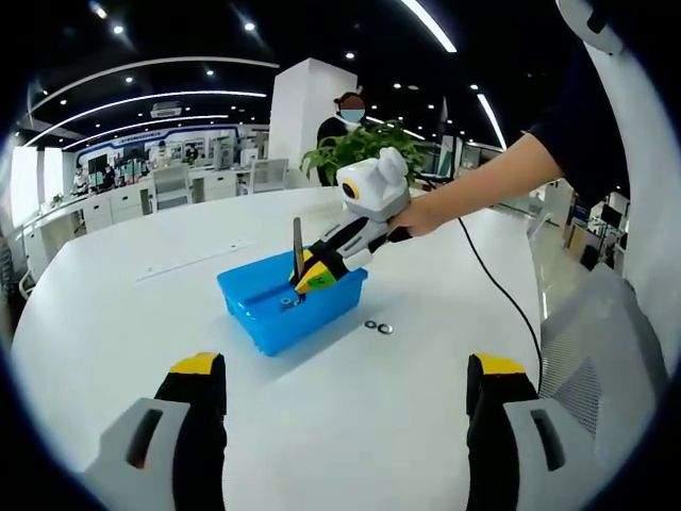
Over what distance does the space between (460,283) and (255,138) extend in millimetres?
6440

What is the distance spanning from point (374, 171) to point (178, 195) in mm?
2489

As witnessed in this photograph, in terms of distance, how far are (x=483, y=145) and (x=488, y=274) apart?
5622 mm

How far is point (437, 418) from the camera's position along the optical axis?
0.156 m

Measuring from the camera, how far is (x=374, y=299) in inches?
13.06

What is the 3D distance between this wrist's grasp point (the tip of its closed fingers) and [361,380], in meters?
0.108

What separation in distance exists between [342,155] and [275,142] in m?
3.334

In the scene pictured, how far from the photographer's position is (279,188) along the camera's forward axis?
2.609m

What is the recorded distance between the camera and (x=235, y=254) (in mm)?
422

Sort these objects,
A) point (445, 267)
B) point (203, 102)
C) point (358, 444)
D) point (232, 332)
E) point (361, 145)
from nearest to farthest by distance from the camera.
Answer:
1. point (358, 444)
2. point (232, 332)
3. point (445, 267)
4. point (361, 145)
5. point (203, 102)

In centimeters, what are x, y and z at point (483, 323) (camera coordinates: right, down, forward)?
(21.2, 10.2, 28.7)

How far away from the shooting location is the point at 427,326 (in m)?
0.282

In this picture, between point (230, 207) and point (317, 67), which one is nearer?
point (230, 207)

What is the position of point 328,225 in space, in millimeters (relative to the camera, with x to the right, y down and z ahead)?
(-49, -89, 640)

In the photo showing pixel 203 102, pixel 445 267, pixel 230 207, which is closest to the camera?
pixel 445 267

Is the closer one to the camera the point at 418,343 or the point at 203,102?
the point at 418,343

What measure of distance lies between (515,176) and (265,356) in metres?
0.360

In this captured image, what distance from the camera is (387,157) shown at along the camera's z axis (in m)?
0.229

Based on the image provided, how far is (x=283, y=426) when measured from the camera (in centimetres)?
14.4

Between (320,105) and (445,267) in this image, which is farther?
(320,105)

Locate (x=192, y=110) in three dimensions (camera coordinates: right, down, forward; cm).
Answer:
(-400.9, -382.5, 390.7)

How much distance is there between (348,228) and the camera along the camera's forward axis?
296 millimetres

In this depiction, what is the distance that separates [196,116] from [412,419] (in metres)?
6.797

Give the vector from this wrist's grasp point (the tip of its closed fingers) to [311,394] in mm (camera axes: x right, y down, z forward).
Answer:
(-35, 70, 64)

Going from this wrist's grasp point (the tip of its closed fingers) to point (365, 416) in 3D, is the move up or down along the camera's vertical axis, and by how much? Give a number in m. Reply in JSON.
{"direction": "down", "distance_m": 0.084}

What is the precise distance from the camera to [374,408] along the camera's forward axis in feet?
0.559

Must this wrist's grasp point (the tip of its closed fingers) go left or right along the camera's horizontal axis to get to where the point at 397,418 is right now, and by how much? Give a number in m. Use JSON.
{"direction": "right", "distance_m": 0.043}
